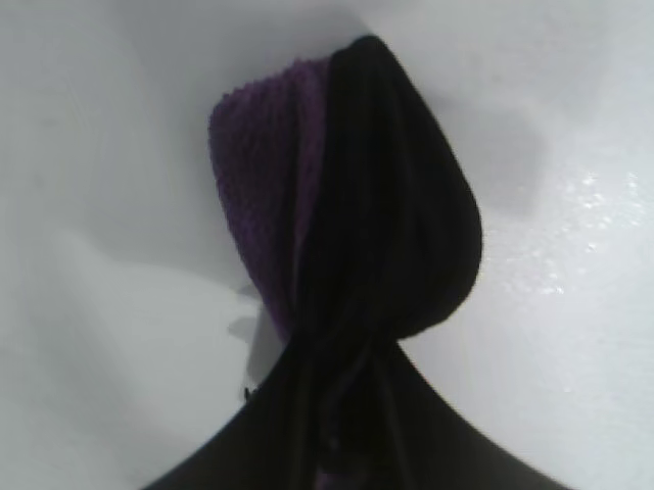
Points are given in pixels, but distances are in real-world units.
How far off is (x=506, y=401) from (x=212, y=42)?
0.141 meters

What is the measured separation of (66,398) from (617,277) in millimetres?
181

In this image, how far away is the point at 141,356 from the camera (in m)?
0.173

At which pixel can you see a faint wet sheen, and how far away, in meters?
(582, 218), 0.146 meters

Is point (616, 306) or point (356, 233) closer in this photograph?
point (356, 233)

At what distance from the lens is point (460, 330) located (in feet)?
0.532

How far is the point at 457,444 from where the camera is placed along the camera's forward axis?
0.240 ft

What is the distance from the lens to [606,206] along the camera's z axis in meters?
0.145

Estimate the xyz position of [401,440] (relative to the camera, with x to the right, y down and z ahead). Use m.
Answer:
(0.010, 0.029, 0.075)

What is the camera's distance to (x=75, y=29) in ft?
0.440

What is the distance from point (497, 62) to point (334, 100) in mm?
45

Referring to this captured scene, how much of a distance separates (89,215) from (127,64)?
4.6cm

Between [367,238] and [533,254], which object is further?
[533,254]

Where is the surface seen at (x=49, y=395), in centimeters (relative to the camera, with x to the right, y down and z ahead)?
(-9.6, 5.5, 18.1)

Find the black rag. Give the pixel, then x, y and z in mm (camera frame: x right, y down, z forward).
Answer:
(392, 225), at (13, -2, 113)

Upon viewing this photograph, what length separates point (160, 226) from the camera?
0.505 feet

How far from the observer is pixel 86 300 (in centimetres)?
16.5

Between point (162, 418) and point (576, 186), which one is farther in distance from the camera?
point (162, 418)

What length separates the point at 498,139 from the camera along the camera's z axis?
0.139m
